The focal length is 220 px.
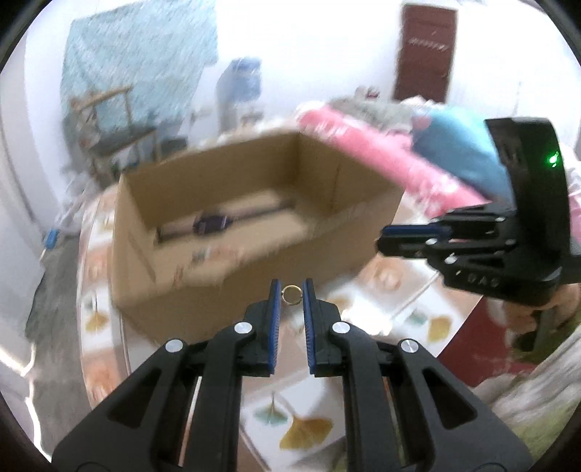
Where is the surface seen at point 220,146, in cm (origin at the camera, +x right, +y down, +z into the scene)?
(-10.7, -12.7, 30.5)

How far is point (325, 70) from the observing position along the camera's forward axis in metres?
1.86

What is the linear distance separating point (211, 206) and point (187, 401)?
1.092 ft

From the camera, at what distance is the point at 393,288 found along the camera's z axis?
0.26 meters

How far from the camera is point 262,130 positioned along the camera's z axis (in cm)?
62.3

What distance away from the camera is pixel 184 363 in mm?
61

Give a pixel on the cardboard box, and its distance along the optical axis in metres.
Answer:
(254, 225), 0.334 metres

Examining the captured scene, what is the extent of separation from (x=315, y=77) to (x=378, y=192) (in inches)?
86.89

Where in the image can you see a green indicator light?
[553, 159]

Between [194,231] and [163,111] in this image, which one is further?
[163,111]

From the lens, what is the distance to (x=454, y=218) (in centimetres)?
15.3

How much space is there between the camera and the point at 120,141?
0.87 m

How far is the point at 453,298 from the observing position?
9.56 inches

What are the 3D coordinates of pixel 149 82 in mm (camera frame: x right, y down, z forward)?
(-1086, -1142, 1155)

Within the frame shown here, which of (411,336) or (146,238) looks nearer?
(411,336)

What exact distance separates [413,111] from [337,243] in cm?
98.5

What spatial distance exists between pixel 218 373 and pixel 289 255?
12.5 centimetres

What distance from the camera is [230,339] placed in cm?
7.2

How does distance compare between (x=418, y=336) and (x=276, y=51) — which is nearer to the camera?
(x=418, y=336)
